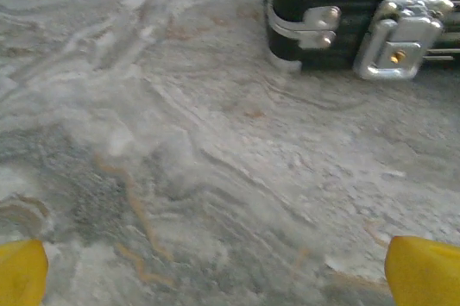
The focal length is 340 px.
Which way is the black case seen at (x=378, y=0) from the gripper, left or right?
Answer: Right
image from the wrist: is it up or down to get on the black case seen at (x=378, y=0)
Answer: Up
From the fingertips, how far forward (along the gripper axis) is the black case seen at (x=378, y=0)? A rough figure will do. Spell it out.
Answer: Sixty-seven millimetres
